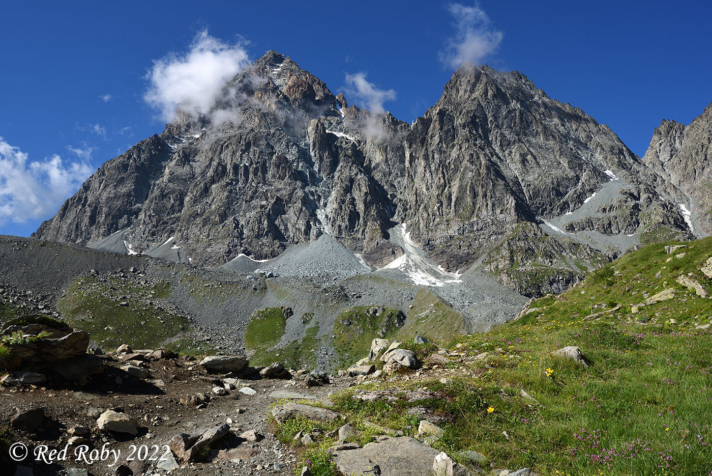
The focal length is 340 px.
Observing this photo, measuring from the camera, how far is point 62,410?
11969mm

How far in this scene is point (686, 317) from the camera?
63.7ft

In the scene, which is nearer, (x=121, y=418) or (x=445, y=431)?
(x=445, y=431)

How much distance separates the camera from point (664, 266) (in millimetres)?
28359

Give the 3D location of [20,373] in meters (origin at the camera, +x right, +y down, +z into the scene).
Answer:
(-13.36, 5.40, 13.54)

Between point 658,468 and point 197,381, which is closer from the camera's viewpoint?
point 658,468

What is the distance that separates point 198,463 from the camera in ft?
31.7

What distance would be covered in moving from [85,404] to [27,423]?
2.44 meters

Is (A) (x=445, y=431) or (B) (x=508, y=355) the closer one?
(A) (x=445, y=431)

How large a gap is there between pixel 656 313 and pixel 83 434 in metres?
29.8

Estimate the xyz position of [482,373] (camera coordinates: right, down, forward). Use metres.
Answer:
(4.85, 5.17, 13.02)

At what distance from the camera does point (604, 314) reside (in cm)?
2420

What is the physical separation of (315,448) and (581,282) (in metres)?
39.4

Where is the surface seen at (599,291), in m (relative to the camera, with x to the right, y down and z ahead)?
(21.63, 4.78, 30.20)

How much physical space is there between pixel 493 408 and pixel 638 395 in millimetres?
3801

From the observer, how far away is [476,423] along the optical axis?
355 inches

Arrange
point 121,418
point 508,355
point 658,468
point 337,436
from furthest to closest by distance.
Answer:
point 508,355 > point 121,418 > point 337,436 > point 658,468

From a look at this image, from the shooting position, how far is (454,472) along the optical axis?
21.9 feet

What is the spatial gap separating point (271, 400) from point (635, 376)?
46.1ft

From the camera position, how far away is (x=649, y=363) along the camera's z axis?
1127 centimetres

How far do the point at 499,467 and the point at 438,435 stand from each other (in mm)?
1764

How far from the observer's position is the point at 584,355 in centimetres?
1247

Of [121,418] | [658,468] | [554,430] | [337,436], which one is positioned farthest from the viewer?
[121,418]
